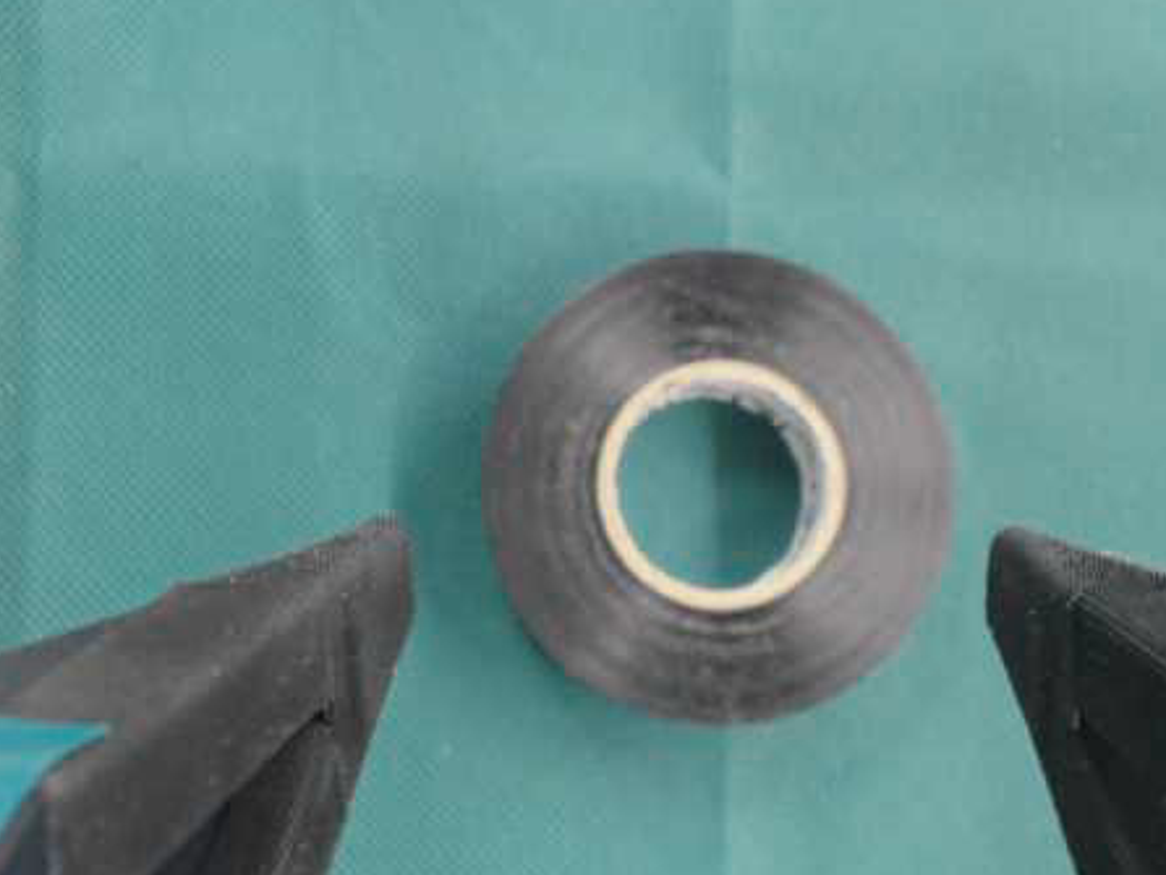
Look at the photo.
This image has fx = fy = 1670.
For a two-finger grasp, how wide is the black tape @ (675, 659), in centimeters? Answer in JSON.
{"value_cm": 6.9}
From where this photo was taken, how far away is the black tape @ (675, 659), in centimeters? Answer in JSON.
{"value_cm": 24.4}
